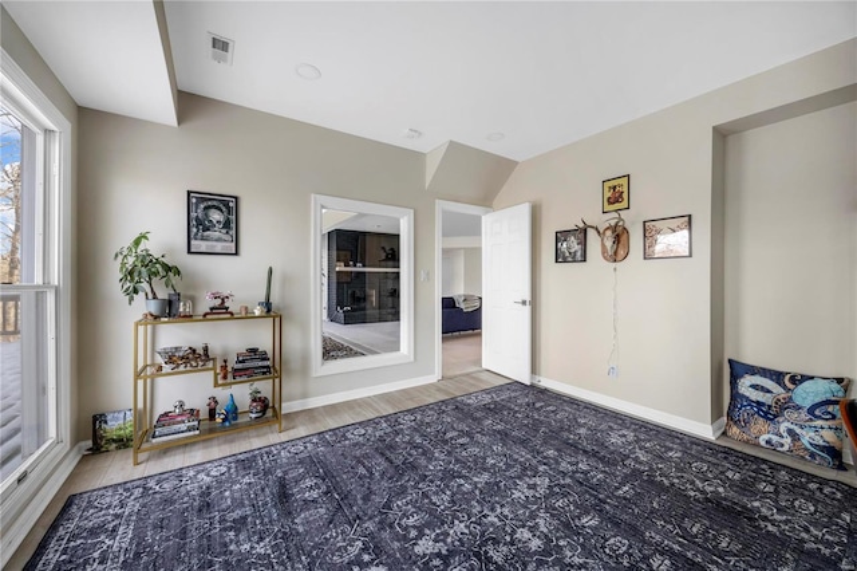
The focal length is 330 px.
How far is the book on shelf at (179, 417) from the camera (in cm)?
245.5
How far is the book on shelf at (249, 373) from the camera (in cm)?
265.3
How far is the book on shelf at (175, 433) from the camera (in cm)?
237.5
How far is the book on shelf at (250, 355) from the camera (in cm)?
271.5
